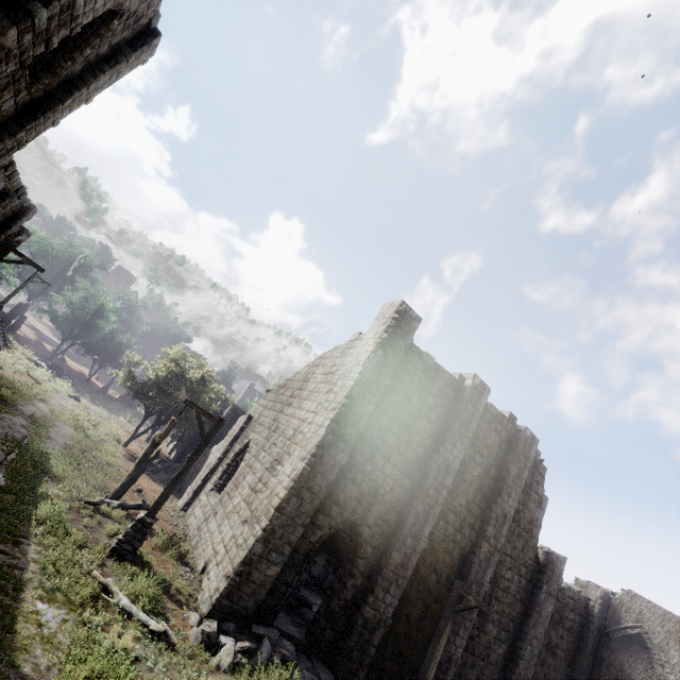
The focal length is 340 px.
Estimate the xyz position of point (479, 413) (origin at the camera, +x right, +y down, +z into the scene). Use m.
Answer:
(6.26, 3.31, 15.23)

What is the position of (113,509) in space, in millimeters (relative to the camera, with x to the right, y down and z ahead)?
(-8486, 6340, 12719)

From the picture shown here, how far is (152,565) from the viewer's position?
10586mm

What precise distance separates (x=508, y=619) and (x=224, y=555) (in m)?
13.5

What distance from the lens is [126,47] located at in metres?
10.9

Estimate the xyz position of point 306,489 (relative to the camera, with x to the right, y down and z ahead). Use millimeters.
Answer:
(-1115, 4974, 11328)

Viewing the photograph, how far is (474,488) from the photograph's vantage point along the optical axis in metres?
15.3

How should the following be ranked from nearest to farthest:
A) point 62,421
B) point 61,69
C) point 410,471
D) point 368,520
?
point 61,69
point 368,520
point 410,471
point 62,421

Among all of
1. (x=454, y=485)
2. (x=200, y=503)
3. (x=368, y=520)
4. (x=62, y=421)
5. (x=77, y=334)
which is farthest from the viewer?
(x=77, y=334)

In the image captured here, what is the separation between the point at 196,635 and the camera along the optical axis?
28.1 feet

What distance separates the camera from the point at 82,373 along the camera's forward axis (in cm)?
4447

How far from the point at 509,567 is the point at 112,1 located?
24.1m

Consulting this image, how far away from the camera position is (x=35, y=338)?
44688 mm

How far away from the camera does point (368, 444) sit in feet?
42.6

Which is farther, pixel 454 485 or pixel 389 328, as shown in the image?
pixel 454 485

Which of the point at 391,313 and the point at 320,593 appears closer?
the point at 391,313

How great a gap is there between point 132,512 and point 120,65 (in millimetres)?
16247

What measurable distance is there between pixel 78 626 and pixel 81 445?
13.6 m

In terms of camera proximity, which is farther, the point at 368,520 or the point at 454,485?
the point at 454,485

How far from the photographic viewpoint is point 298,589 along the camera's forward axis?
15.0 metres

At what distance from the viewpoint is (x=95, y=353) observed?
4141 cm

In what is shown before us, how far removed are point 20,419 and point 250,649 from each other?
15107 millimetres

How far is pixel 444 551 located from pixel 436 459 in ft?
13.0
